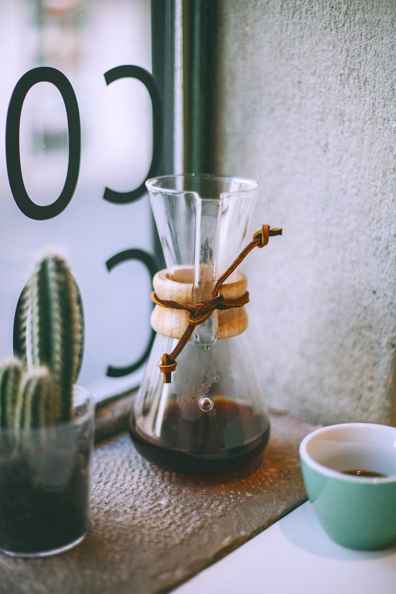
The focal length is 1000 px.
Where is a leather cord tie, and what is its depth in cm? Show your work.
Location: (209, 304)
Endpoints: (160, 369), (270, 228)
Size in the image = sqrt((270 - 160)^2 + (369 - 228)^2) = 179 px
Physical size ≈ 12.8 cm
Distance = focal length * physical size / size in the image = 1000 * 12.8 / 179 = 71.5 cm
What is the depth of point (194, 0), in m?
0.816
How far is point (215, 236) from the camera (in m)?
0.715
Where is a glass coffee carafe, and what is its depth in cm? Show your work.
Location: (215, 347)
Endpoints: (198, 471), (203, 176)
Size in the image = sqrt((203 - 198)^2 + (471 - 176)^2) = 295 px
Physical size ≈ 21.5 cm
Distance = focal length * physical size / size in the image = 1000 * 21.5 / 295 = 72.9 cm
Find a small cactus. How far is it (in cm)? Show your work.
Location: (38, 400)
Endpoints: (34, 426), (43, 367)
Size in the image = sqrt((43 - 34)^2 + (426 - 367)^2) = 60 px
Physical size ≈ 3.7 cm
Distance = focal length * physical size / size in the image = 1000 * 3.7 / 60 = 61.7 cm
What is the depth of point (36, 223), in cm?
75.0
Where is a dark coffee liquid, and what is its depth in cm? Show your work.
Location: (204, 439)
Endpoints: (135, 446), (268, 431)
Size in the image = sqrt((268 - 135)^2 + (446 - 431)^2) = 134 px
Physical size ≈ 9.7 cm
Distance = focal length * physical size / size in the image = 1000 * 9.7 / 134 = 72.4 cm
